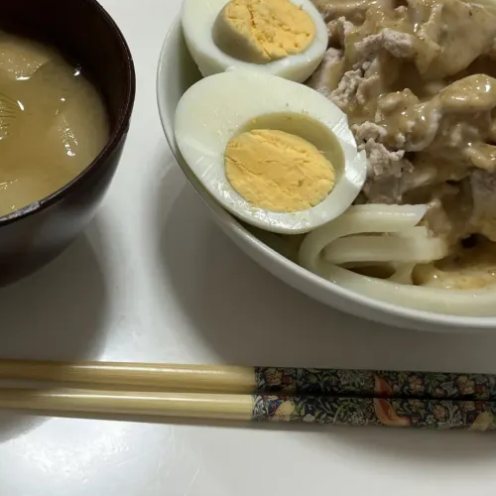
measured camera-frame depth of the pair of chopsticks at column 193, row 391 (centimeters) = 28.2
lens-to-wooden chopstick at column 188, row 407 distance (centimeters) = 27.7
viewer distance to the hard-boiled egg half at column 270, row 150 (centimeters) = 30.1
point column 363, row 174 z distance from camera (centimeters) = 29.8
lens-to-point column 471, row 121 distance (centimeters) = 30.6
